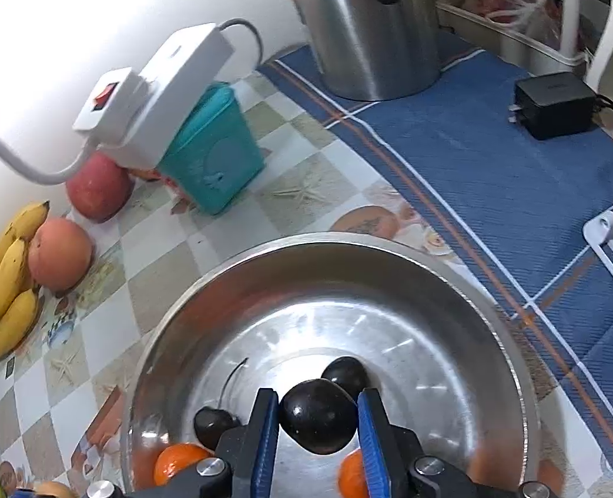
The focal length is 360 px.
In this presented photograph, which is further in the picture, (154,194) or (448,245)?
(154,194)

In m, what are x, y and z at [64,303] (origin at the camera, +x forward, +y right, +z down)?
(0.310, -0.251, 0.046)

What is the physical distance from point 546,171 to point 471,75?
14.0 cm

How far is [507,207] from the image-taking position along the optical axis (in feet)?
0.725

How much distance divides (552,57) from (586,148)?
0.153m

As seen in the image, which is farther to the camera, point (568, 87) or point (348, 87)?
point (348, 87)

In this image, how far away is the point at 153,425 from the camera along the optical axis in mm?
195

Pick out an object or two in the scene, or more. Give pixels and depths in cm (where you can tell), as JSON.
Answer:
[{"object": "cherry", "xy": [213, 426]}, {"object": "steel bowl", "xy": [504, 367], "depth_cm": 14.5}, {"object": "dark plum", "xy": [319, 417], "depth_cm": 10.5}]

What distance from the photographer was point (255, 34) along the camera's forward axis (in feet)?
1.108

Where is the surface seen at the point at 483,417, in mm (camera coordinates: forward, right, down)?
(153, 91, 83)

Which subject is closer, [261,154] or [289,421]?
[289,421]

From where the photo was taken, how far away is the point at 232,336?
0.227 m

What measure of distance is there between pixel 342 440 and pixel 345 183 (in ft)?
0.650

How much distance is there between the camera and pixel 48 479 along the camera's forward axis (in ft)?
0.702

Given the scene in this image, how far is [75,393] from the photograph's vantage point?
248mm

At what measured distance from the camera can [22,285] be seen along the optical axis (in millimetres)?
306

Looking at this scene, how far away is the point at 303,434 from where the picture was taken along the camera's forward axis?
10.6 centimetres

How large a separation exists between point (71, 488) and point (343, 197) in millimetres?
328
